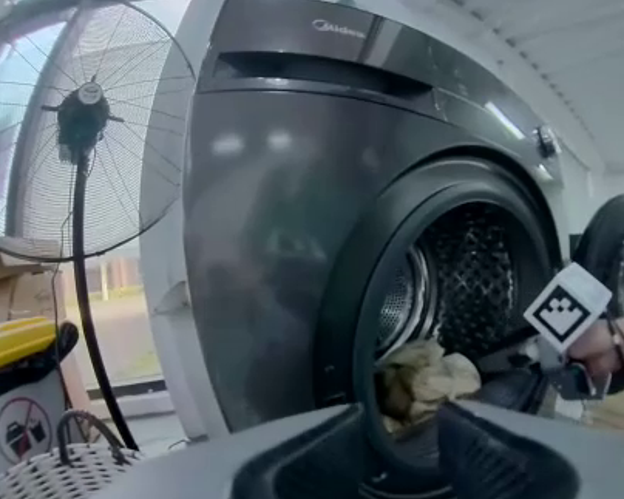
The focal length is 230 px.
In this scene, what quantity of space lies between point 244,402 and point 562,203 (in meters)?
0.568

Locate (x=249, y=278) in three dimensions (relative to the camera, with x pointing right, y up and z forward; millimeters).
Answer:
(-40, -18, 152)

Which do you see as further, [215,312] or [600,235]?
[600,235]

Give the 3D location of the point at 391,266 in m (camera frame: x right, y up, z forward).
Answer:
(0.064, -0.013, 0.182)

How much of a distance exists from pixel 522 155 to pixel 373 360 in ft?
1.091

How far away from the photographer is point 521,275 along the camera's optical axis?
32.0 cm

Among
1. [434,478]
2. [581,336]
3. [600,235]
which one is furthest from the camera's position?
[600,235]

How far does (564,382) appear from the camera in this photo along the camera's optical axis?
0.135 m

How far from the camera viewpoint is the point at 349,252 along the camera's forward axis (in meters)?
0.169

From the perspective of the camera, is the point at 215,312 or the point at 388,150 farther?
the point at 388,150

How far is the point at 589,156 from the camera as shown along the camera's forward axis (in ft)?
7.463

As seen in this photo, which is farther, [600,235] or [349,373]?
[600,235]

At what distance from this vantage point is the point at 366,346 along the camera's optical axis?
0.561 feet

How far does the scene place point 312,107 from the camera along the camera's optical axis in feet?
0.545

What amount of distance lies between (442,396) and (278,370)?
0.840 feet

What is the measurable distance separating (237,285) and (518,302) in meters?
0.489

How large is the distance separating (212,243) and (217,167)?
4.7cm

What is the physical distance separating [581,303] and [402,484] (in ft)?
0.926

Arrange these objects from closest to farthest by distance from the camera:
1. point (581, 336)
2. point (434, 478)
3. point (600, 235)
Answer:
point (581, 336)
point (434, 478)
point (600, 235)

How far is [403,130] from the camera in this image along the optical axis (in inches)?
7.03

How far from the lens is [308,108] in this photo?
0.165 m

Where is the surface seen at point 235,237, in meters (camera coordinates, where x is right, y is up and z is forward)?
(-0.048, 0.008, 0.152)

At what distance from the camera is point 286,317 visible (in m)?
0.153
